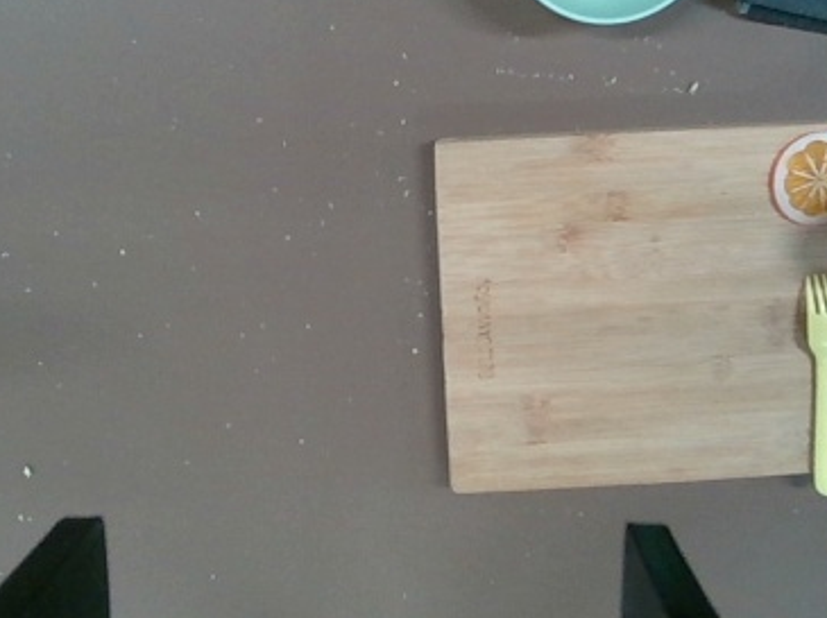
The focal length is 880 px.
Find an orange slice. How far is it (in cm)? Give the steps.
Location: (816, 182)
Edge pixels: (817, 132), (817, 222)
Apparent size = 222 − 132 = 90 px
Physical size ≈ 5.6 cm
Distance = focal length × physical size ÷ apparent size = 880 × 5.6 ÷ 90 = 54.8 cm
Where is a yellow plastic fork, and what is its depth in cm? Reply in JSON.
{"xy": [825, 318], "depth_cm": 54.9}
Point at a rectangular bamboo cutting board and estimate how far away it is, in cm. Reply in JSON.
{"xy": [624, 268], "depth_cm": 55.0}
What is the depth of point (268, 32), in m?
0.523
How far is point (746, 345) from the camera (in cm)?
56.4
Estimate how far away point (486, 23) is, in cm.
52.4
